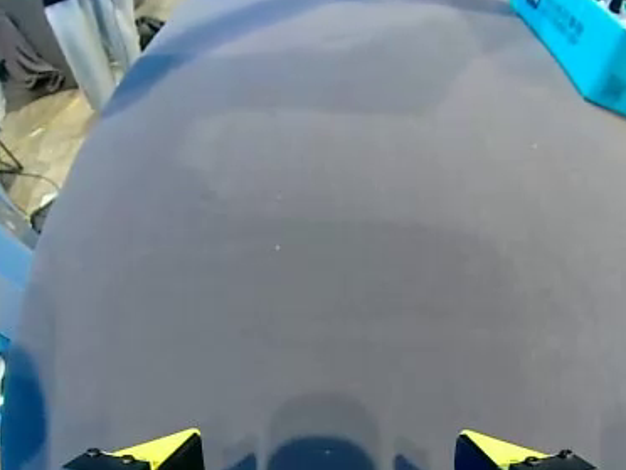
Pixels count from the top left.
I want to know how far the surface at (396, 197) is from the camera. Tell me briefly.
Somewhere near 10.9 inches.
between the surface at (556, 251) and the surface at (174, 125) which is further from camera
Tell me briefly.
The surface at (174, 125) sits farther back.
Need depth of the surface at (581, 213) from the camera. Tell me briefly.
I'd estimate 10.6 inches.
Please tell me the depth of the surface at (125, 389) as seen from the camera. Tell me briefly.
The depth is 8.1 inches.
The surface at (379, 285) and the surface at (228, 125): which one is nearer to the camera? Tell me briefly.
The surface at (379, 285), by the look of it.
